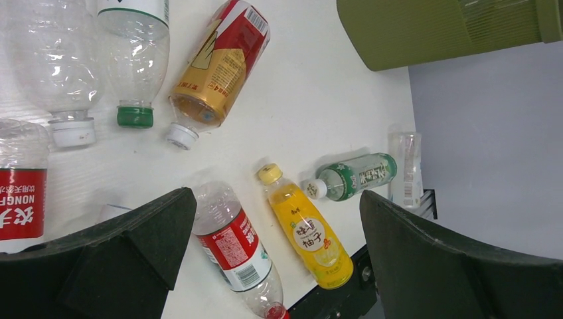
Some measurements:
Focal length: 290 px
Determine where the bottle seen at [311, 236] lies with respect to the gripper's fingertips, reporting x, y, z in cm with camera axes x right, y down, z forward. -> (4.3, 8.9, 26.5)
